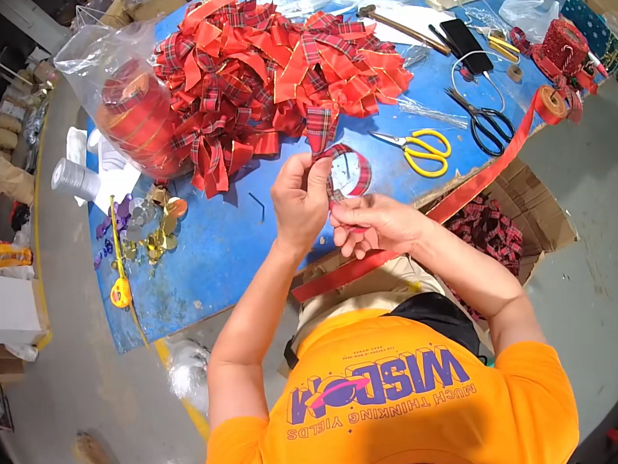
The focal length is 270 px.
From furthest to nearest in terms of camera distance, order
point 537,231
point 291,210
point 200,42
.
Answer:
point 537,231 > point 200,42 > point 291,210

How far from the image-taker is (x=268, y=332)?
1.164 ft

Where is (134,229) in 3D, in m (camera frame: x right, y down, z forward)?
(-0.431, -0.004, 0.576)

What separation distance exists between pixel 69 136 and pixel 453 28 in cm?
149.2

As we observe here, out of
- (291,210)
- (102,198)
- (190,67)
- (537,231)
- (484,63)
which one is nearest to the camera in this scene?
(291,210)

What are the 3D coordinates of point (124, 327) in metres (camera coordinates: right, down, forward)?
(-0.462, 0.245, 0.540)

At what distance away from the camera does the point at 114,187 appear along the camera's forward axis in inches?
24.96

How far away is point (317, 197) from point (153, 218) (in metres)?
0.451

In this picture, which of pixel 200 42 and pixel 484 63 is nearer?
pixel 200 42

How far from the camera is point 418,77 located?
52.1 cm

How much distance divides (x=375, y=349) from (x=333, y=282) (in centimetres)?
31.2

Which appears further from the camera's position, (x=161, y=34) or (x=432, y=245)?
(x=161, y=34)

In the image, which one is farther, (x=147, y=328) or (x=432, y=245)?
(x=147, y=328)

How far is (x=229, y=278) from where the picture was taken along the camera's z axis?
51.6cm

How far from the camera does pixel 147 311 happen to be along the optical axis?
53.4 cm

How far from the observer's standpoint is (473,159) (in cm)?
47.9

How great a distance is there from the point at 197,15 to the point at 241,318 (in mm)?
532

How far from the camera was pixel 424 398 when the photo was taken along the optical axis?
20.2 cm

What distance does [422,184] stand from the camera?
48.6 cm

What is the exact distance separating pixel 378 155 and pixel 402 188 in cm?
8.0

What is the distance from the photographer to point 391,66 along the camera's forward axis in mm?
475

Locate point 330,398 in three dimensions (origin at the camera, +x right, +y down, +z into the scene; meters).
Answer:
(0.022, 0.161, 0.229)

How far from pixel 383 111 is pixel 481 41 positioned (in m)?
0.399
